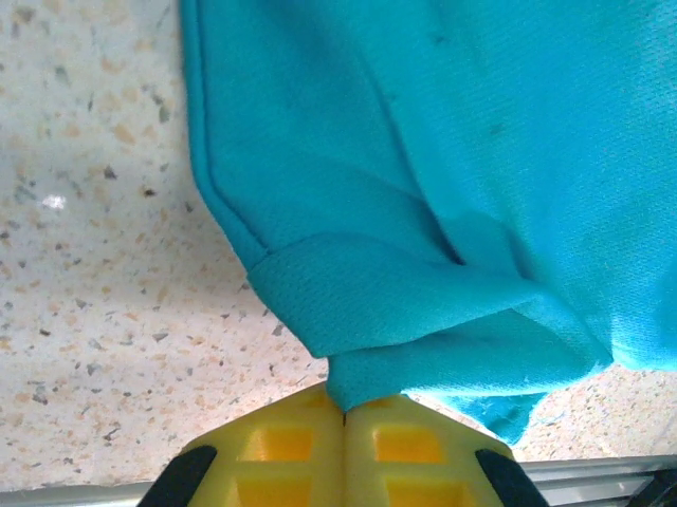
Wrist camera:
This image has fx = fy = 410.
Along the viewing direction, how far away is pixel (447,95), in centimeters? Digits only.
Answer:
10.0
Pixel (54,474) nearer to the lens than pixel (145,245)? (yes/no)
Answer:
No
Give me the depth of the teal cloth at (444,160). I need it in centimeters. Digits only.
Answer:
10.6
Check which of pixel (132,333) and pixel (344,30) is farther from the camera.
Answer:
pixel (132,333)
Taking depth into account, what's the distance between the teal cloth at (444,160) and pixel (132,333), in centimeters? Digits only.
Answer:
9.2
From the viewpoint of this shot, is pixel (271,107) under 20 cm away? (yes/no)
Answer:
Yes
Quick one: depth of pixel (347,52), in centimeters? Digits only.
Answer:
8.5
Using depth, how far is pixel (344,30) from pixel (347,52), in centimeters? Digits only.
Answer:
0.4
